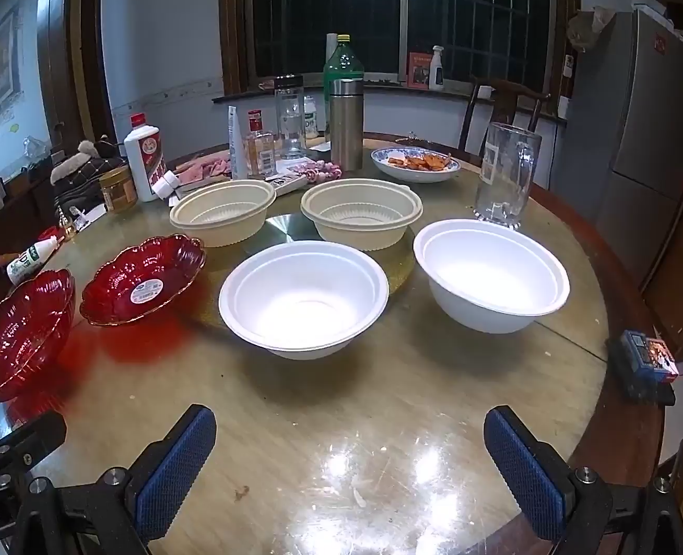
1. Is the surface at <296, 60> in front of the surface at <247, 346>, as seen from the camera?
No.
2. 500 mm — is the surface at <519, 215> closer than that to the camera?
Yes.
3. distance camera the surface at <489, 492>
About 180 mm.
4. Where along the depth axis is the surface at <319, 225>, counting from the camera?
About 358 mm.
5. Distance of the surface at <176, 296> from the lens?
About 273 mm.
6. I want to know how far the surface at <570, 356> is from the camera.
About 276 mm.
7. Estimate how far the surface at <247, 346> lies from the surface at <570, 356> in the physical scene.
About 342 mm.
